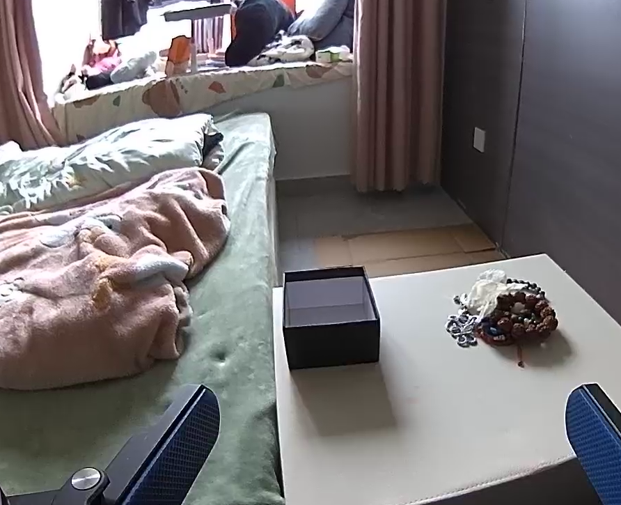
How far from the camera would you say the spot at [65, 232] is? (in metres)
Approx. 0.657 m

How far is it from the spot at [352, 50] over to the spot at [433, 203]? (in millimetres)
Approx. 840 mm

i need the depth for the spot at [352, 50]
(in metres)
Approx. 1.882 m

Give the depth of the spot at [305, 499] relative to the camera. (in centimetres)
Approx. 32.2 cm

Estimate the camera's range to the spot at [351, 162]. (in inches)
Approx. 81.6 in

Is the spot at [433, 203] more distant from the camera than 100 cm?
Yep

